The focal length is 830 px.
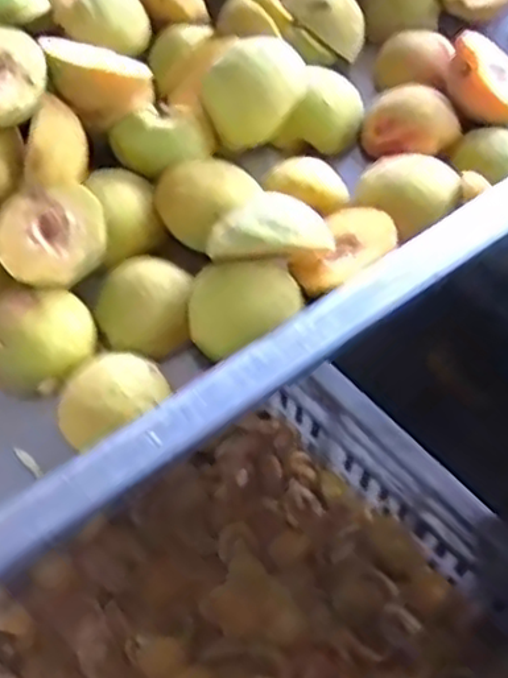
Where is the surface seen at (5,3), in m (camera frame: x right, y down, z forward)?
(-0.143, -0.194, 0.470)

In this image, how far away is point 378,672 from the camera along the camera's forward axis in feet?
1.833

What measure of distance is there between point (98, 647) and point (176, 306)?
302mm

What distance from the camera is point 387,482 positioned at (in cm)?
58.9

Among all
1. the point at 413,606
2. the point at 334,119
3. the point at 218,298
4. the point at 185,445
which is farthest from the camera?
the point at 413,606

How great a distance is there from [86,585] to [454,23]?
0.482 meters

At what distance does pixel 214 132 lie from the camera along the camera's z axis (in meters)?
0.486

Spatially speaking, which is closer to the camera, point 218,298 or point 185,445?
point 185,445

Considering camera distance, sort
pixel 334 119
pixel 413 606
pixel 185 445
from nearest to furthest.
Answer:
pixel 185 445 → pixel 334 119 → pixel 413 606

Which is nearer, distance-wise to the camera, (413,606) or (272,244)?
(272,244)

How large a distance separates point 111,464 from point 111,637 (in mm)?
294

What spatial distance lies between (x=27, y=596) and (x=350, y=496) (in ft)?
0.834

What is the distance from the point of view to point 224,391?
1.260 feet

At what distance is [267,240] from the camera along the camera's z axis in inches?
15.96

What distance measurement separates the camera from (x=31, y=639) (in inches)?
24.97

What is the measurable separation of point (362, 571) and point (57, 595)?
8.86 inches

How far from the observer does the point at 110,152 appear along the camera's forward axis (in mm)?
489

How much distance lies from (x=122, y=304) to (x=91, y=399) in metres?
0.056

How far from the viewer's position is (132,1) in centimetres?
50.9

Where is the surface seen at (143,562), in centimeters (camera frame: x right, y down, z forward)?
(-8.2, 16.5, 62.2)

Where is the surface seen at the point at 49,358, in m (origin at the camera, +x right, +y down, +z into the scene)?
(-0.105, 0.010, 0.423)

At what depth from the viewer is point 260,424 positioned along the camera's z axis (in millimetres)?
663

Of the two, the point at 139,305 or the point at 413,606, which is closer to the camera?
the point at 139,305
